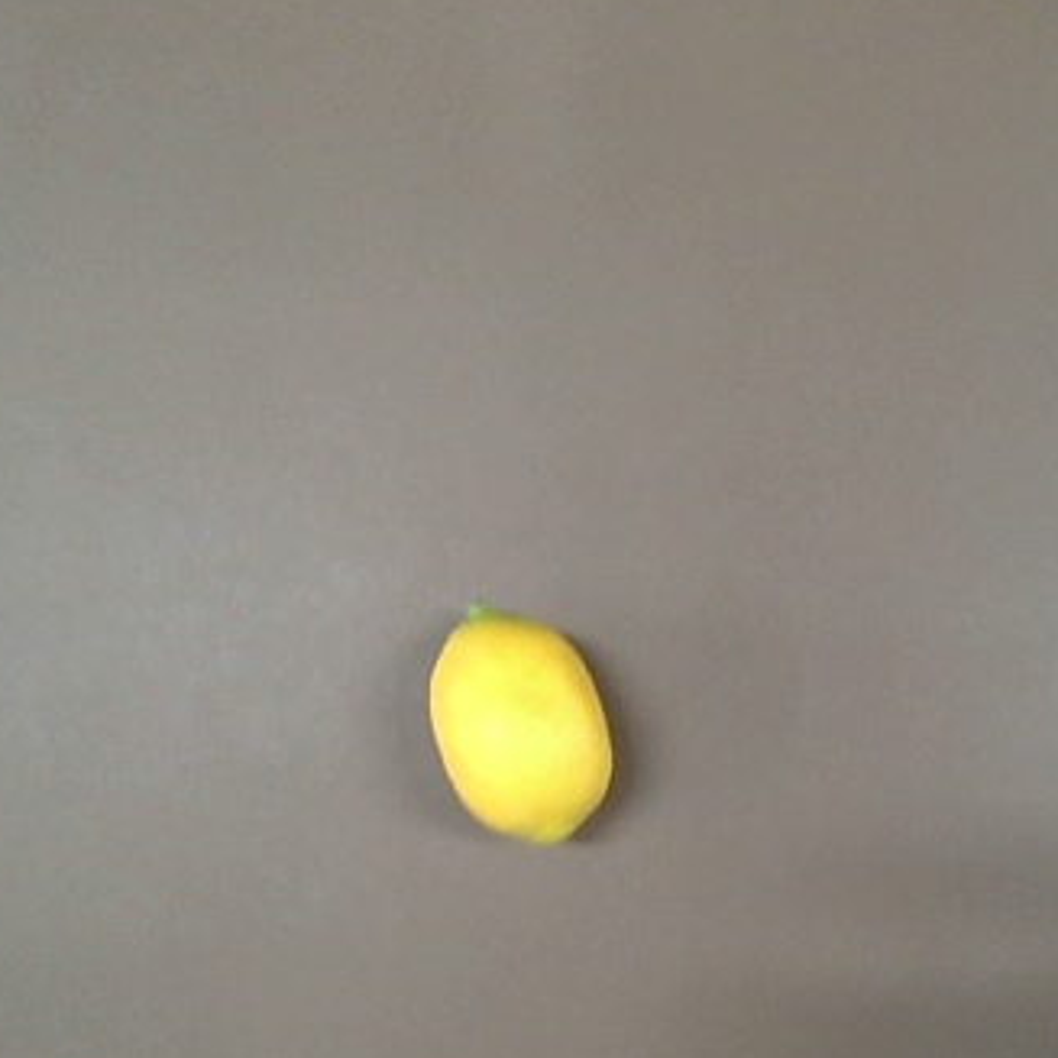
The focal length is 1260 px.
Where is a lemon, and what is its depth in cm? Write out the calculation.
Location: (519, 726)
Edges: (480, 607), (558, 841)
Size in the image = sqrt((558 - 480)^2 + (841 - 607)^2) = 247 px
Actual size: about 8.9 cm
Distance from the camera = focal length * actual size / size in the image = 1260 * 8.9 / 247 = 45.4 cm
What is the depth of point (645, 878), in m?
0.501
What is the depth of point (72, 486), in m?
0.502
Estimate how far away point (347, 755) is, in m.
0.501
